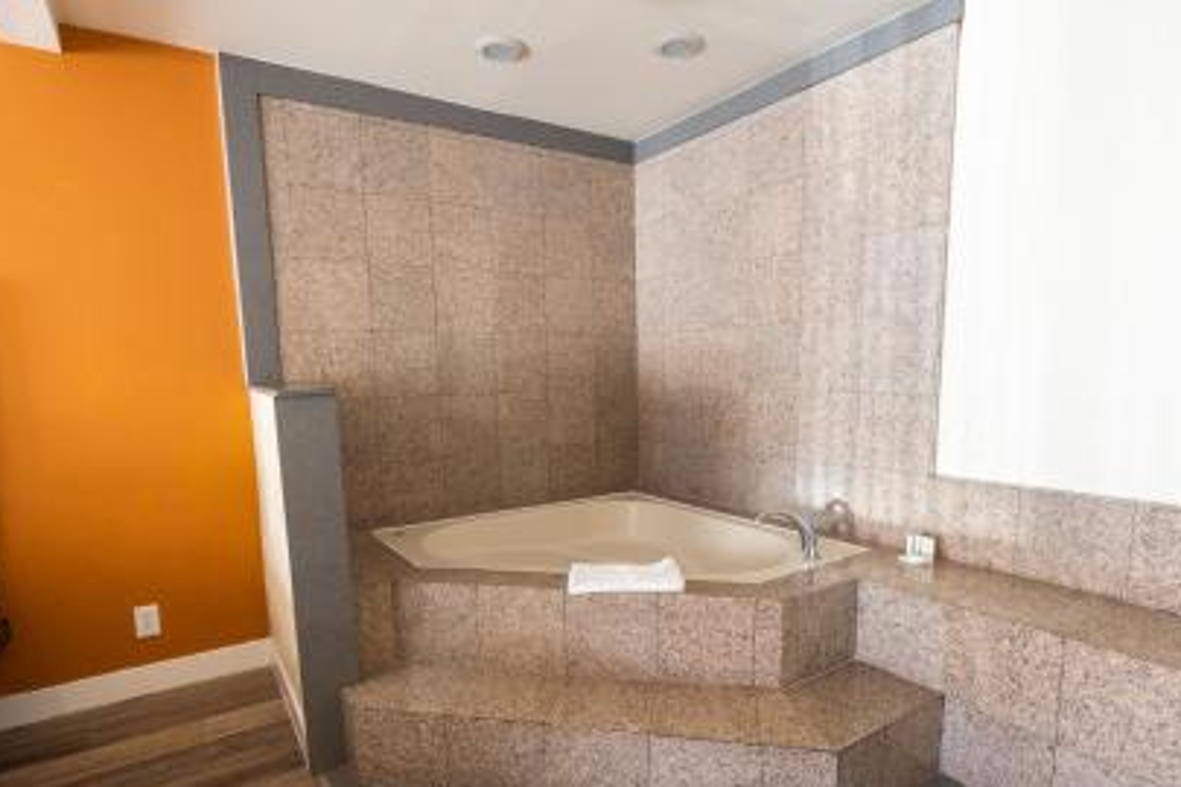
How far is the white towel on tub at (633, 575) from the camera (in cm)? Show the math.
Endpoints: (567, 576), (683, 575)
Real size ≈ 35.5 cm
Size in the image = √((683 - 567)² + (576 - 575)²) = 116 px
Focal length ≈ 680 px
Distance from the camera = focal length · real size / size in the image = 680 · 35.5 / 116 = 208.1 cm
